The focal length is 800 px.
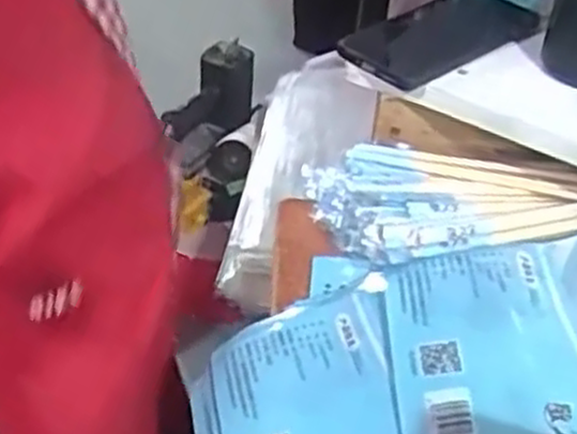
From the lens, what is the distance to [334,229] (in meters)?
0.64

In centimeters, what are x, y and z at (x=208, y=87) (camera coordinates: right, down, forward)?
(-11.9, -19.2, 118.9)

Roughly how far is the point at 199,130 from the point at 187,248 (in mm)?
182

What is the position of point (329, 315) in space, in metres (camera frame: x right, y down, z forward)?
(0.028, 0.069, 0.557)

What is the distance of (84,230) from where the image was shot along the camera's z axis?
634 millimetres

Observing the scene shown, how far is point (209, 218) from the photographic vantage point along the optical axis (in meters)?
1.23

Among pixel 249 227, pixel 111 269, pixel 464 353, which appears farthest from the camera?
pixel 249 227

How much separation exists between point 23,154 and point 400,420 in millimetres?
329

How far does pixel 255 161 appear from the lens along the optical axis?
3.459ft

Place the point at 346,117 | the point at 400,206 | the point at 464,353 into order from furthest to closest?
the point at 346,117 → the point at 400,206 → the point at 464,353

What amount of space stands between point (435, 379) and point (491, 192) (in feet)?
0.60

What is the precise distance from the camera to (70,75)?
1.888ft

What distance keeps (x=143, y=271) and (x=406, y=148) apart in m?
0.24

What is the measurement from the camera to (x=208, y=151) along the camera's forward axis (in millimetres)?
1169

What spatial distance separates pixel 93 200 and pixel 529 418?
355 millimetres

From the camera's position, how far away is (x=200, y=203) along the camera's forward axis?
1.22 meters

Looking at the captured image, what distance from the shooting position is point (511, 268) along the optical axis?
0.55 m

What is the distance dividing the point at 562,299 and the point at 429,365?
0.374 ft

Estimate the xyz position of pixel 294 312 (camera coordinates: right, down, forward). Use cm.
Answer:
(0.5, 6.8, 56.8)

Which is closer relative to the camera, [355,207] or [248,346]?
[248,346]

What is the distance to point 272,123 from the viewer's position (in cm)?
109.3

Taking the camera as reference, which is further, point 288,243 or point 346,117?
point 346,117

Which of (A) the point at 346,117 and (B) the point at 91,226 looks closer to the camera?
(B) the point at 91,226
